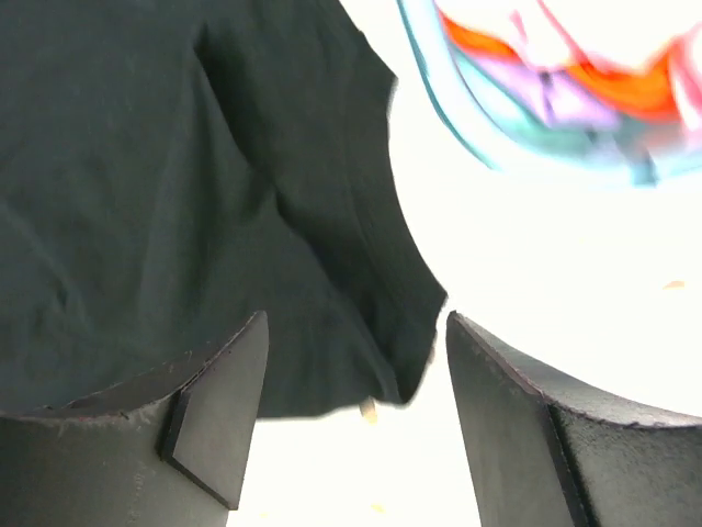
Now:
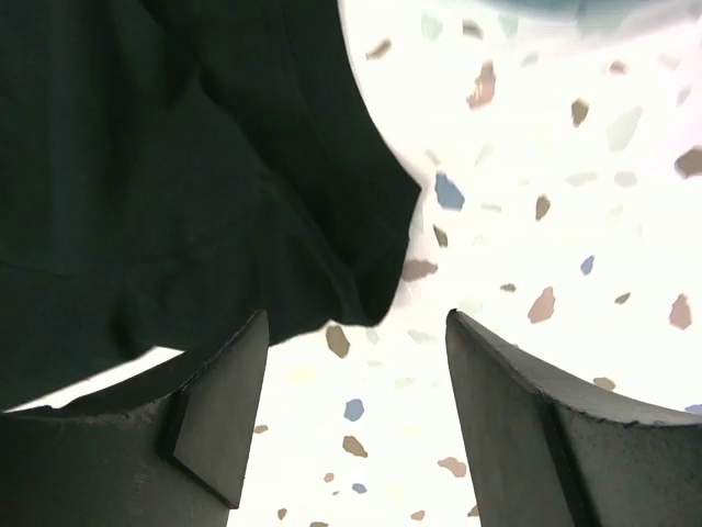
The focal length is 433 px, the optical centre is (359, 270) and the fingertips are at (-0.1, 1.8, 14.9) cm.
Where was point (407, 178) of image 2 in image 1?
[437, 284]
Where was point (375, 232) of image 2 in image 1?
[408, 326]
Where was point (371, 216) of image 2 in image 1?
[405, 314]
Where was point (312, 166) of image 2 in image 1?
[360, 273]
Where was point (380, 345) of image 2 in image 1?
[408, 423]
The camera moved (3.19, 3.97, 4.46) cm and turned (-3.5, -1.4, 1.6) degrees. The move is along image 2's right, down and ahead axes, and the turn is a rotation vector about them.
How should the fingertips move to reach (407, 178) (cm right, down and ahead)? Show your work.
Same point in image 1: (437, 284)
Lens distortion: small
Without the rotation = (437, 284) rotated by (3.5, 1.4, -1.6) degrees = (448, 255)
Shift in y = 255 - 178 = 77 px
Pixels from centre = 255 - 270 = -15 px
Depth = (focal length * move down - pixels from centre * move ahead) / shift = (433 * 3.97 - (-15) * 4.46) / 77 = (1719.01 - (-66.9)) / 77 = 1785.91 / 77 = 23.2 cm
Right of the camera = (x - centre x) * depth / focal length = (407 - 359) * 23.2 / 433 = 2.6 cm
Down from the camera = (y - centre y) * depth / focal length = (178 - 270) * 23.2 / 433 = -4.9 cm
Offset = (right, down, depth) - fingertips = (2.6, -4.9, 23.2) - (-0.1, 1.8, 14.9) = (2.7, -6.7, 8.3) cm
If I closed now, would that point be between the fingertips? no
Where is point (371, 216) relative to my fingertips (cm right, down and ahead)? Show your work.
Same point in image 1: (405, 314)
Lens distortion: small
Without the rotation = (405, 314) rotated by (3.5, 1.4, -1.6) degrees = (416, 286)
Shift in y = 286 - 216 = 70 px
Pixels from centre = 286 - 270 = 16 px
Depth = (focal length * move down - pixels from centre * move ahead) / shift = (433 * 3.97 - 16 * 4.46) / 70 = (1719.01 - 71.36) / 70 = 1647.65 / 70 = 23.5 cm
Right of the camera = (x - centre x) * depth / focal length = (371 - 359) * 23.5 / 433 = 0.7 cm
Down from the camera = (y - centre y) * depth / focal length = (216 - 270) * 23.5 / 433 = -2.9 cm
Offset = (right, down, depth) - fingertips = (0.7, -2.9, 23.5) - (-0.1, 1.8, 14.9) = (0.8, -4.7, 8.6) cm
If I closed now, would that point be between the fingertips? no
